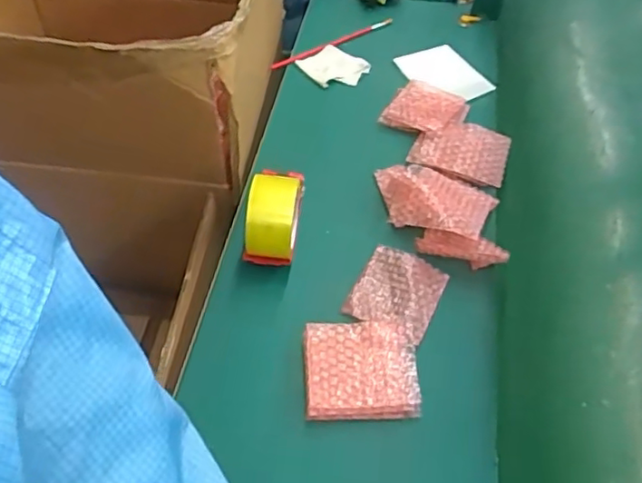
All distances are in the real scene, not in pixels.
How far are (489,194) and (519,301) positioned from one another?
166mm

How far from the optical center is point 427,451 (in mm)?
653

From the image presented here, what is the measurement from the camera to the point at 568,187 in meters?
0.92

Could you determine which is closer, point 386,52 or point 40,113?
point 40,113

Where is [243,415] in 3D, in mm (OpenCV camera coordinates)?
(-91, 204, 713)

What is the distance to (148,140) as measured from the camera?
83.1 centimetres

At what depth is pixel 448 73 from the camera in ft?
3.37

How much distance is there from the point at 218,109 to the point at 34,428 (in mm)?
511

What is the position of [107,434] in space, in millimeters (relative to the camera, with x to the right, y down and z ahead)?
(-132, 119, 374)

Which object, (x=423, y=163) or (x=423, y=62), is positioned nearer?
(x=423, y=163)

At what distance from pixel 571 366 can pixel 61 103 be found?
71.7 centimetres

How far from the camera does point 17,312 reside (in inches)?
12.72

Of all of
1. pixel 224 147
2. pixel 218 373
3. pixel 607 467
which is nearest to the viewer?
pixel 607 467

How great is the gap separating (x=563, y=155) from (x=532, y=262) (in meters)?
0.23

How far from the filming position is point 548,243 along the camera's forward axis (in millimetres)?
847

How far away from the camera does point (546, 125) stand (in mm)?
971

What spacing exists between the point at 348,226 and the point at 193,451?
0.44 meters

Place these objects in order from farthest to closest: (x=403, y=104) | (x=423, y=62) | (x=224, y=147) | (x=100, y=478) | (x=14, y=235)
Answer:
(x=423, y=62), (x=403, y=104), (x=224, y=147), (x=100, y=478), (x=14, y=235)

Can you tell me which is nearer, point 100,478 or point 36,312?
point 36,312

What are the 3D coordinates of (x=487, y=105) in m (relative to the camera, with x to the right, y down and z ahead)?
(0.271, -0.221, 0.987)

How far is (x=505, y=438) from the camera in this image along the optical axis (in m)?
0.65

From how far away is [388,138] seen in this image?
0.95m

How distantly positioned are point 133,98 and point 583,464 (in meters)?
0.68
